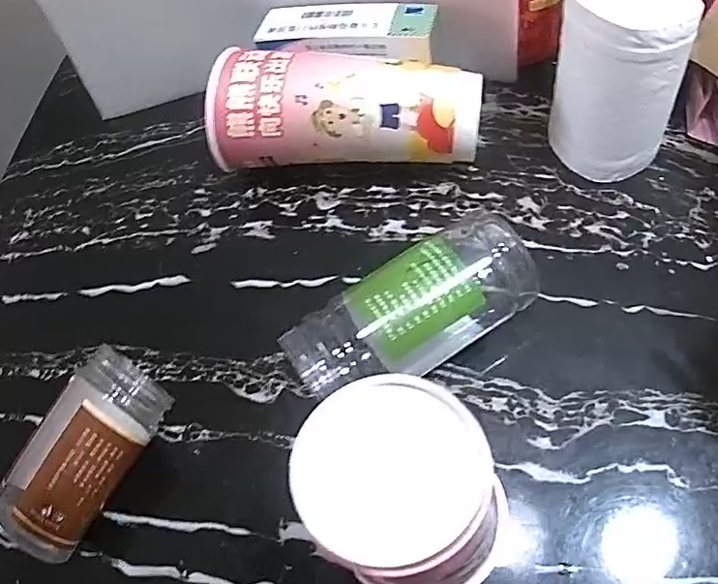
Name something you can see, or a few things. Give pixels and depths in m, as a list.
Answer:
- pink paper cup (344, 109): 0.348 m

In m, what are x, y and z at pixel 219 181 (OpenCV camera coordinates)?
(-0.101, -0.084, 0.424)

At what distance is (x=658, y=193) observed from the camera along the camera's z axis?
1.173ft

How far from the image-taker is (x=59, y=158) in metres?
0.487

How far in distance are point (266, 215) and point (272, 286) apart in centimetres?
5.6

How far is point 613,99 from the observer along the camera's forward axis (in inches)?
12.02

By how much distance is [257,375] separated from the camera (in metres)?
0.344

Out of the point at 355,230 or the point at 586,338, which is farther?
the point at 355,230

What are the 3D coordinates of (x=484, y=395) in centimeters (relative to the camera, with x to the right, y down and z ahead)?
(6.8, 5.5, 31.3)

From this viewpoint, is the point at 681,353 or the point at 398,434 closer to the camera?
the point at 398,434

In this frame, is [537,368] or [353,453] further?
[537,368]

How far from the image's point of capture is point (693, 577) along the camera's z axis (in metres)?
0.246

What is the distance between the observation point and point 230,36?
42.6 cm

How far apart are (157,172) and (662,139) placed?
364 millimetres

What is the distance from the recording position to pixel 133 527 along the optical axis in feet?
1.029

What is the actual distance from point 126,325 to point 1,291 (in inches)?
5.79

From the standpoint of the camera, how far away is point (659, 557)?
255mm

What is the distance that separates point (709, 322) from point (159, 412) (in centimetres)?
32.3
